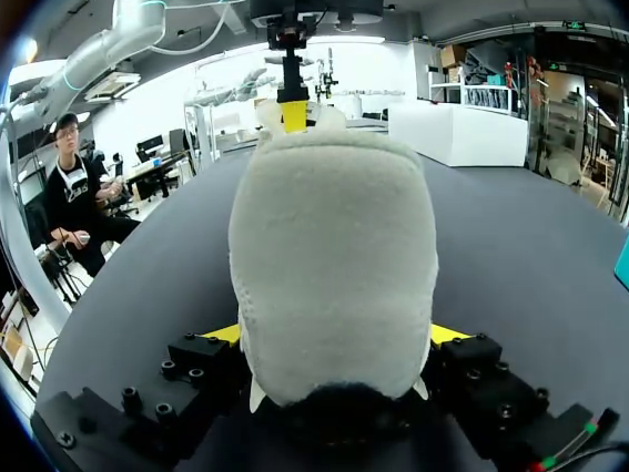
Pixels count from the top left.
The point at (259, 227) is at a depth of 0.06 m.
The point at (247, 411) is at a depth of 0.10 m.
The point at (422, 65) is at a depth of 3.55 m.
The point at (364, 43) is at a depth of 3.44 m.
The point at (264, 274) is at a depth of 0.06 m.
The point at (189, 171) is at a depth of 2.02 m.
